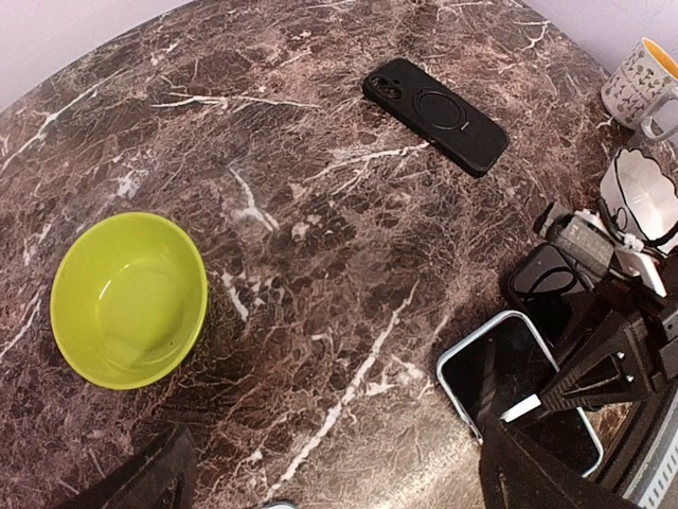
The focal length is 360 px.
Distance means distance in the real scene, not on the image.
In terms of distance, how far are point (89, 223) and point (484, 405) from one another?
0.346 meters

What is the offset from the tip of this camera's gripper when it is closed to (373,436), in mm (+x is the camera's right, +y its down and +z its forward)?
(27, 70, 137)

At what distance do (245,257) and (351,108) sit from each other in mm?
177

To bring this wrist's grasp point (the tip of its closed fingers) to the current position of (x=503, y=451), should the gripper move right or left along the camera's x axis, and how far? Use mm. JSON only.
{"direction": "right", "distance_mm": 42}

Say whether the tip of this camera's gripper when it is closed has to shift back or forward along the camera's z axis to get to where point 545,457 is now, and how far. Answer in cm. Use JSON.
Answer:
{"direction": "back", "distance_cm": 2.8}

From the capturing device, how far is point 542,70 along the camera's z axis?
1.326 feet

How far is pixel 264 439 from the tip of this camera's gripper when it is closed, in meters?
0.154

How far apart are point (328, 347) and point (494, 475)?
0.175m

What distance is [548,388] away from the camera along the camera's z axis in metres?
0.202

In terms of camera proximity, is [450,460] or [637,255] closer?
[637,255]

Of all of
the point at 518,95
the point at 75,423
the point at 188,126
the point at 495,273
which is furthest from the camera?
the point at 518,95

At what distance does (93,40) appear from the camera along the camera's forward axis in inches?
13.95

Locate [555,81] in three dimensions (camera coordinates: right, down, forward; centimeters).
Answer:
(31.5, -24.4, 40.0)

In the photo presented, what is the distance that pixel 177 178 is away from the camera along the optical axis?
0.286 meters

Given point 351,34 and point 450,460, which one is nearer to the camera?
point 450,460

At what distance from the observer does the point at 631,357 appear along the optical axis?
162 mm

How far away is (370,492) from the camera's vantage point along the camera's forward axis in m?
0.214

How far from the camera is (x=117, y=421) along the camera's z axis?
21.3 centimetres

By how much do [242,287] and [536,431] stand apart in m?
0.245

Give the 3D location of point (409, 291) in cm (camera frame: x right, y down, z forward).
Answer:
(6.0, 2.6, 27.0)

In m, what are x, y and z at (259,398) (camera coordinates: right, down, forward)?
(-0.048, 0.097, 0.232)

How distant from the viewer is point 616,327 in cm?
16.9

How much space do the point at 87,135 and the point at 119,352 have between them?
227 millimetres

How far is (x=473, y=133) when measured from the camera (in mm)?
321

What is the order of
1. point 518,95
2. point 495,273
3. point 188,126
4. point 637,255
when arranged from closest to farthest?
point 637,255, point 495,273, point 188,126, point 518,95

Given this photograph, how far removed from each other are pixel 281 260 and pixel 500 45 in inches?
16.97

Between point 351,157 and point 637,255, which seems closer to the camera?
point 637,255
